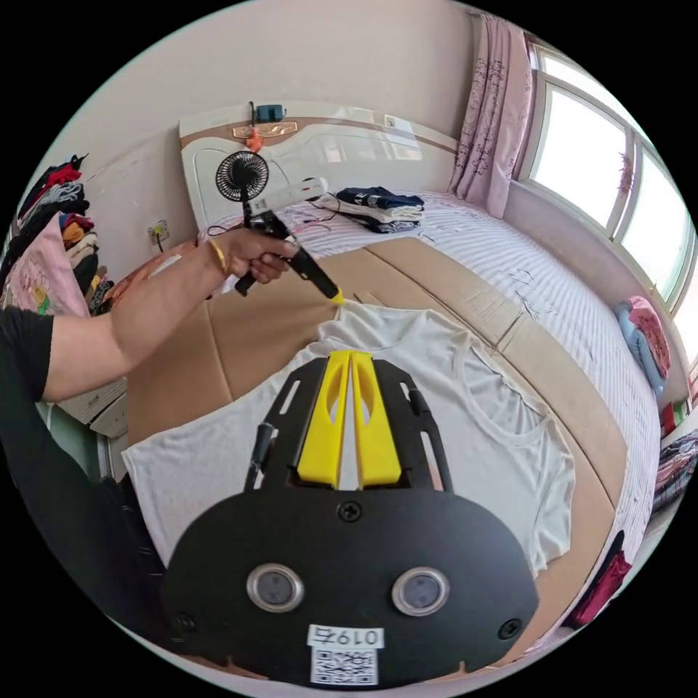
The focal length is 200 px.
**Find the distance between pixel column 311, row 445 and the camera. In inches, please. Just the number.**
2.7

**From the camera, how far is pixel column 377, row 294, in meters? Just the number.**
0.477

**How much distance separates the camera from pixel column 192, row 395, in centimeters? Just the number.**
29.8

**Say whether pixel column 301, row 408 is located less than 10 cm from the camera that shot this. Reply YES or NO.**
YES

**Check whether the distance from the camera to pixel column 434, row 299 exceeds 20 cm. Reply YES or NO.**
YES

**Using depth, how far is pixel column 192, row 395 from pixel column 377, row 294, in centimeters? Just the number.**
45.1

